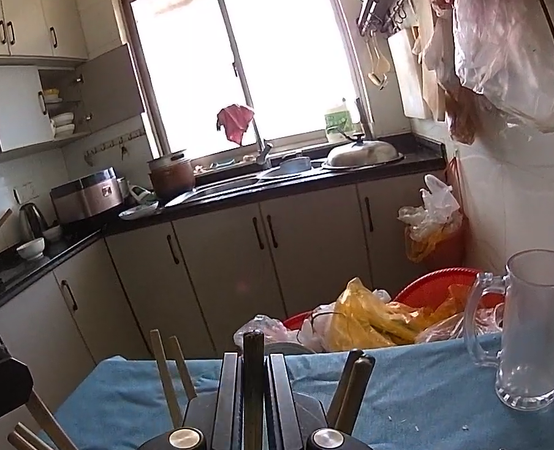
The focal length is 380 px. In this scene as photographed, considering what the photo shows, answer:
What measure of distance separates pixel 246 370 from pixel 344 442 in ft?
0.145

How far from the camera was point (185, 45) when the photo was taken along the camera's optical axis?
6.277ft

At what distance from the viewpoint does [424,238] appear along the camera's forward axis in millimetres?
1114

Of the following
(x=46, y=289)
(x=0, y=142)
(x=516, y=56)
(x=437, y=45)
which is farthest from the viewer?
(x=0, y=142)

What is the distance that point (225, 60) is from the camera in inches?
75.15

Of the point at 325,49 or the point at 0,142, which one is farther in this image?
the point at 325,49

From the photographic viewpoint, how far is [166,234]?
151.1 cm

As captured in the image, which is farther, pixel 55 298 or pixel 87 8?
pixel 87 8

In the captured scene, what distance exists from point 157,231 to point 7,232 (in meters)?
0.842

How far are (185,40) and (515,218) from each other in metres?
1.871

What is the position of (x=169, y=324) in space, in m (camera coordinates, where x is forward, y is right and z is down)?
(1.658, -0.499, 0.458)

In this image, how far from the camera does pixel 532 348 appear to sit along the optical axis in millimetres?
291

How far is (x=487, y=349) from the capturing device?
0.411m

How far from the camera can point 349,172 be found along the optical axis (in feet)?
4.384

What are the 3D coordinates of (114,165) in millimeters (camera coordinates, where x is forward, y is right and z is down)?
(2039, -935, -365)

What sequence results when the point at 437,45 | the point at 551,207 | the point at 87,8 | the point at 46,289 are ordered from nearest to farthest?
the point at 551,207, the point at 437,45, the point at 46,289, the point at 87,8

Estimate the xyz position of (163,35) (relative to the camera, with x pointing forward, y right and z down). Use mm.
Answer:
(1908, -625, -1115)

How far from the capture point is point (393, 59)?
1.540 meters

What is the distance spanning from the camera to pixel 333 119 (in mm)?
1838

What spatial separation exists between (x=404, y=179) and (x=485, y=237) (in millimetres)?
416

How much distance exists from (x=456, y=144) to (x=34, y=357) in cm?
156.1

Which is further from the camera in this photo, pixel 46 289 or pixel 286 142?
pixel 286 142

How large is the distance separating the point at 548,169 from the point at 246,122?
4.545 feet
